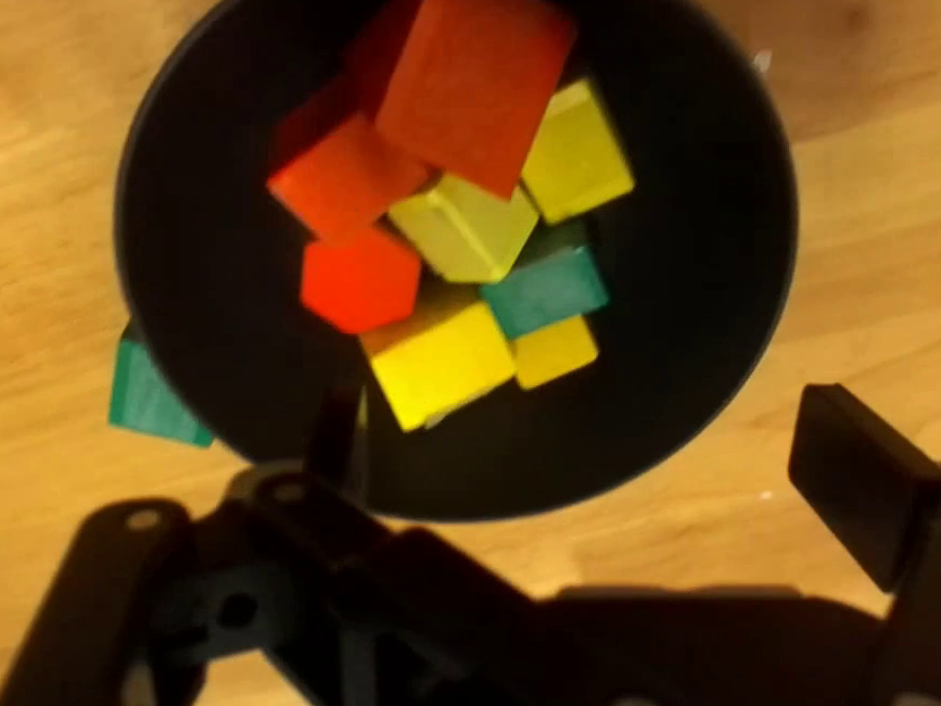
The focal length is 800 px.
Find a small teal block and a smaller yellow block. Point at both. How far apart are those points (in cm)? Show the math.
Small teal block: pixel (550, 291), depth ≈ 24.3 cm
Smaller yellow block: pixel (555, 351), depth ≈ 25.9 cm
Difference across the image ≈ 1.9 cm
Depth difference = 25.9 - 24.3 = 1.6 cm
Total distance = √(difference across the image² + depth difference²) = √(1.9² + 1.6²) = 2.5 cm
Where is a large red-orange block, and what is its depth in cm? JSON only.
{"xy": [458, 55], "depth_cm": 18.1}
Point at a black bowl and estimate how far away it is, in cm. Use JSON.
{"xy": [535, 449], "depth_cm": 26.3}
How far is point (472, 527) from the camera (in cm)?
35.5
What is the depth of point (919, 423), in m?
0.314
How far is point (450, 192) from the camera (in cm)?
21.4
